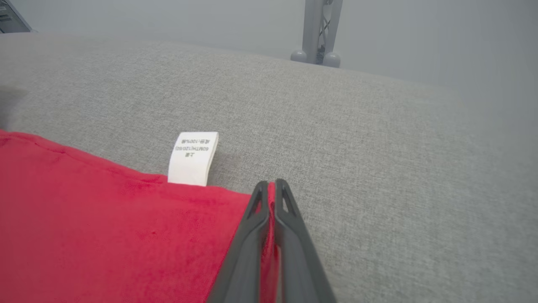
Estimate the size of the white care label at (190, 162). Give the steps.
Real span ≈ 3.3 cm
Opposite edges: (185, 184), (199, 131)
Span in pixels = √((199 − 185)² + (184 − 131)²) = 55 px
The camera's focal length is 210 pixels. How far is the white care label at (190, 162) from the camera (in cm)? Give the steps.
Depth = focal length × real span / span in pixels = 210 × 3.3 / 55 = 12.6 cm
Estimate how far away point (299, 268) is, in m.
0.060
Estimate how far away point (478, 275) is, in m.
0.096
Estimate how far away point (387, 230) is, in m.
0.109
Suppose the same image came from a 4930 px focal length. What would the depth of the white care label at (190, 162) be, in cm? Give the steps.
Depth = focal length × real span / span in pixels = 4930 × 3.3 / 55 = 295.8 cm
